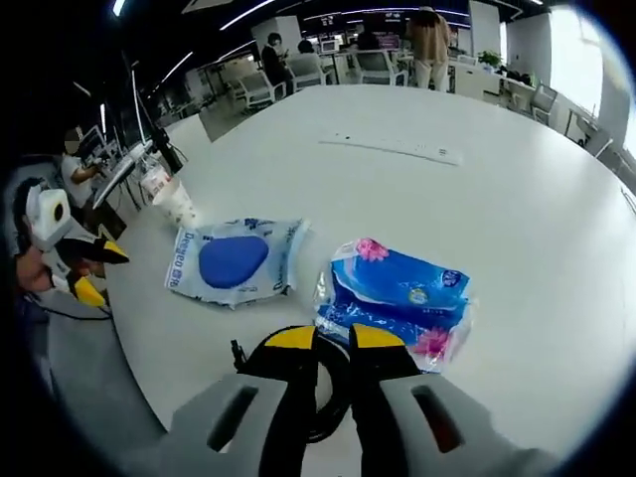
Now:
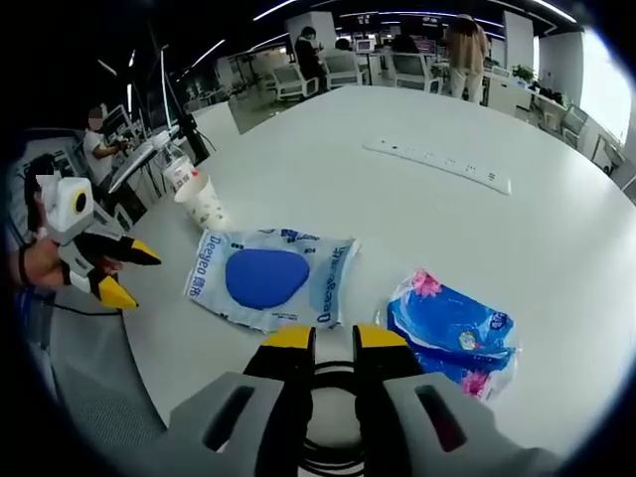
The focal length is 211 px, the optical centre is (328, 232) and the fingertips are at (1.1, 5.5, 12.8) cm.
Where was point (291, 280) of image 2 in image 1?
[253, 260]
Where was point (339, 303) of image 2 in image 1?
[289, 270]
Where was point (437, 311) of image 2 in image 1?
[384, 272]
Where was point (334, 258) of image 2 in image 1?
[288, 236]
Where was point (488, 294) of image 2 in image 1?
[439, 255]
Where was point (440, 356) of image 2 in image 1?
[387, 311]
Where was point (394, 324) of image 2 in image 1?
[338, 283]
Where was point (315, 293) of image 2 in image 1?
[272, 267]
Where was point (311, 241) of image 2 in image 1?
[269, 225]
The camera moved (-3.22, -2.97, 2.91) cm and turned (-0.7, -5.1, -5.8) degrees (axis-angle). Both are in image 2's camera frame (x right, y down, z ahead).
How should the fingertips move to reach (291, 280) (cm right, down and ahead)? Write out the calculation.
Match in image 1: (253, 260)
Lens distortion: small
With the camera's turn undone = (253, 260) rotated by (0.7, 5.1, 5.8) degrees = (271, 250)
Parallax in y = 250 - 280 = -30 px
Pixels from centre = 250 - 232 = 18 px
Depth = (focal length * move down - pixels from centre * move ahead) / parallax = (211 * (-2.97) - 18 * 2.91) / (-30) = (-626.67 - 52.38) / (-30) = -679.05 / (-30) = 22.6 cm
Right of the camera ≈ -4.0 cm
Down from the camera ≈ 5.4 cm
From the fingertips = (right, down, depth) - fingertips = (-4.0, 5.4, 22.6) - (1.1, 5.5, 12.8) = (-5.1, -0.1, 9.8) cm
Would closing now pinch that exact spot? no
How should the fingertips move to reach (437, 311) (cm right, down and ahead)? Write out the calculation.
Match in image 1: (384, 272)
Lens distortion: too large to triangulate
Depth by eye ≈ 17.0 cm
Right of the camera ≈ 10.4 cm
Down from the camera ≈ 7.5 cm
From the fingertips = (right, down, depth) - fingertips = (10.4, 7.5, 17.0) - (1.1, 5.5, 12.8) = (9.3, 2.0, 4.2) cm
Would closing now pinch that exact spot? no
